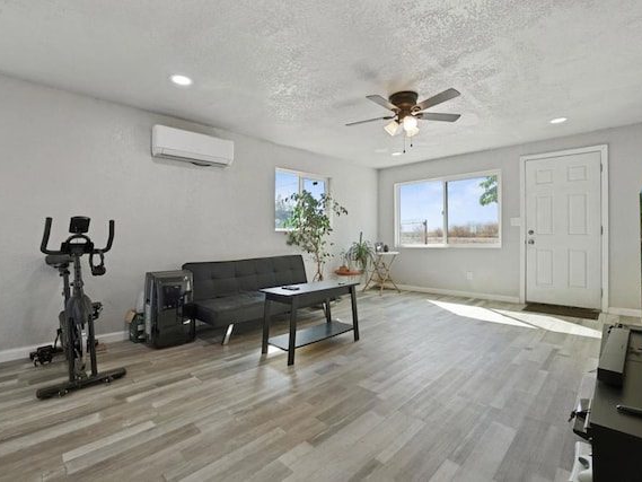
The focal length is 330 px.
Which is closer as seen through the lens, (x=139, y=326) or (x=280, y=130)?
(x=139, y=326)

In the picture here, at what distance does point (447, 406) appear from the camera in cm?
206

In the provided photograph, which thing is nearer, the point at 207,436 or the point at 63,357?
the point at 207,436

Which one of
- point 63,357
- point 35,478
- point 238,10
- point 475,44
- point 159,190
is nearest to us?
point 35,478

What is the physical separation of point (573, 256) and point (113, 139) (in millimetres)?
5895

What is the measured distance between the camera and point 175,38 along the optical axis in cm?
225

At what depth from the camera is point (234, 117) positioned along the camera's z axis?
377 centimetres

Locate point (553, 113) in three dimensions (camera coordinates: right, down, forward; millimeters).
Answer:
(2601, -1432, 3767)

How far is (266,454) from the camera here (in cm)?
160

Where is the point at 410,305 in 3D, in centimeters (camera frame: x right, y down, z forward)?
(131, 95, 492)

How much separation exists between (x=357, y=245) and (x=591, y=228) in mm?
3339

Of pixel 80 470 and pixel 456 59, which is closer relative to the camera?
pixel 80 470

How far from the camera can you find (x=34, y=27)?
2.10 metres

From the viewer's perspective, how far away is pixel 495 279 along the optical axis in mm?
5318

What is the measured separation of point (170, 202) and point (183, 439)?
2.68 metres

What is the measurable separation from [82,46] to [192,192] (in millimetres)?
1779

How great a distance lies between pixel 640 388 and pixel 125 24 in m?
3.18

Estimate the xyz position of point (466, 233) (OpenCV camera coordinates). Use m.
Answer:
(2.49, -0.14, 5.71)

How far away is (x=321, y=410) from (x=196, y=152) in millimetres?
2977

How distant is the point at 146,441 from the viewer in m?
1.68

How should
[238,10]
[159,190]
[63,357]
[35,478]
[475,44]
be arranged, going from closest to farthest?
1. [35,478]
2. [238,10]
3. [475,44]
4. [63,357]
5. [159,190]

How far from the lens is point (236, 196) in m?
4.33

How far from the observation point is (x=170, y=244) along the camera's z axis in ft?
12.1
